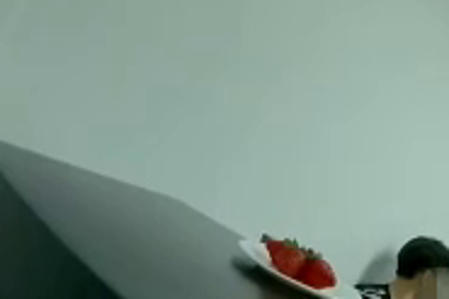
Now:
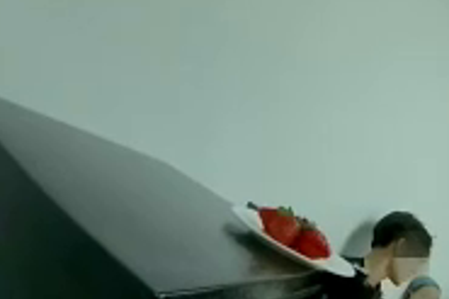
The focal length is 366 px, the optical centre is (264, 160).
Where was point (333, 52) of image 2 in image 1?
[340, 81]
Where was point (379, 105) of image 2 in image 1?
[391, 130]
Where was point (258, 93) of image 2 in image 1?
[269, 126]
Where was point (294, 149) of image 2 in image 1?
[309, 179]
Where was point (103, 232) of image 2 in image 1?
[105, 269]
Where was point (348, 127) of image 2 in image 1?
[361, 154]
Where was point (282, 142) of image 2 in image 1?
[296, 173]
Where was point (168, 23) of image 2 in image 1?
[177, 64]
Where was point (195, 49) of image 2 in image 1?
[204, 88]
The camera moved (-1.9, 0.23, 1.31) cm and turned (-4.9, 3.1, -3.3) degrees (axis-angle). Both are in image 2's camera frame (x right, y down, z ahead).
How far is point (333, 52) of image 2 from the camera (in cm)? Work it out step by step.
In image 1: (340, 81)
Lens distortion: small
Corrected for the turn = (340, 81) rotated by (4.9, -3.1, 3.3) degrees = (326, 53)
Parallax in x = 326 - 333 = -7 px, too small to triangulate
Depth ≈ 115.0 cm
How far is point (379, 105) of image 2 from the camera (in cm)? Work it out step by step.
In image 1: (391, 130)
Lens distortion: small
Corrected for the turn = (391, 130) rotated by (4.9, -3.1, 3.3) degrees = (373, 106)
Parallax in x = 373 - 379 = -6 px, too small to triangulate
Depth ≈ 134.6 cm
